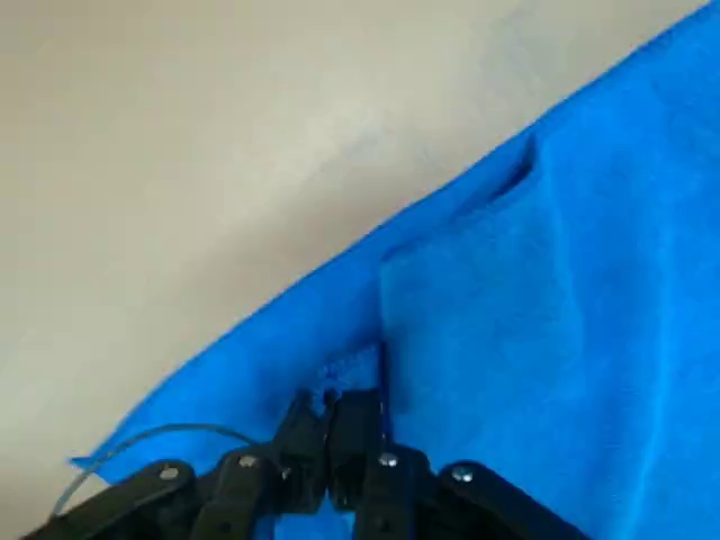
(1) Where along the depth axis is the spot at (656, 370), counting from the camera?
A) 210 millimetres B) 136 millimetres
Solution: A
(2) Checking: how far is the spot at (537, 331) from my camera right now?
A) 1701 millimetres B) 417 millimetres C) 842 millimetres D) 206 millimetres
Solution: D
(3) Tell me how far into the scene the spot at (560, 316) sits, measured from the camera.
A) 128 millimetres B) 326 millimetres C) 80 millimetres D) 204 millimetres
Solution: D
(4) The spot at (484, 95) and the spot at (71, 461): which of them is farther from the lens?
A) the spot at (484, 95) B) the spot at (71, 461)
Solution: B
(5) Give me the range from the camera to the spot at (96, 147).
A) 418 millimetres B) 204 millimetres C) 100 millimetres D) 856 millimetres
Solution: B
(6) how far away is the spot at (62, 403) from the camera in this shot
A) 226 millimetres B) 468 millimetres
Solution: A
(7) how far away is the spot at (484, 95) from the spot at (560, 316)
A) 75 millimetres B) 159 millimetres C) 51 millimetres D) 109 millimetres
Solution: D
